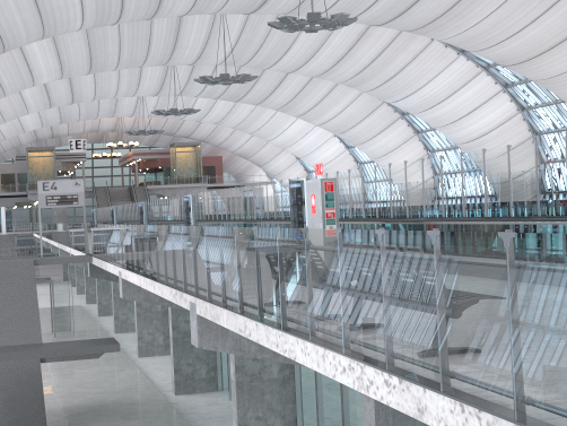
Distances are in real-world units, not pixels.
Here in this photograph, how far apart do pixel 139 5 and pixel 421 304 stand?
146 feet

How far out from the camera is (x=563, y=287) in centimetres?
503

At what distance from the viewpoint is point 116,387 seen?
36.7 metres

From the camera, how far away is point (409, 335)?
699 centimetres

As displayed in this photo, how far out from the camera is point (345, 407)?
867 inches

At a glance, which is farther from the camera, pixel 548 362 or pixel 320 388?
pixel 320 388

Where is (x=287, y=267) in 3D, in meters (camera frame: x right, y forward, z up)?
(0.04, 9.93, -0.54)

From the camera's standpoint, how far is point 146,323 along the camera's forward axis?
44.7 meters

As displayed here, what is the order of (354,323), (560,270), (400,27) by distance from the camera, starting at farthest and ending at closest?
(400,27) → (354,323) → (560,270)

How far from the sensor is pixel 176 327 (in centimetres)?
3501

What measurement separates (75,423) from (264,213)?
9944mm

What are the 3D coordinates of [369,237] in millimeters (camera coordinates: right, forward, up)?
(657, 7649, -189)

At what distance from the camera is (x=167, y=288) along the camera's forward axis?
17.6m

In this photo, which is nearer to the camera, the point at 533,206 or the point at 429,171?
the point at 533,206

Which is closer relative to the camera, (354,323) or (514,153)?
(354,323)

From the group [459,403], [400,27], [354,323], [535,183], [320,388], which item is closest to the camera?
[459,403]

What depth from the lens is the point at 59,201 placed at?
111 ft

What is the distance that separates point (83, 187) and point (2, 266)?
4088 millimetres

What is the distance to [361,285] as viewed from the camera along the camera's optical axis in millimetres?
7870

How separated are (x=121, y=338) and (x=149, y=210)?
44.4 ft

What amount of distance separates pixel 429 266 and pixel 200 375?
29391mm

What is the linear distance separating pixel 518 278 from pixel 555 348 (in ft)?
1.57

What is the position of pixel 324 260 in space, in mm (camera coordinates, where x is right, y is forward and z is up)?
(359, 8756, -414)
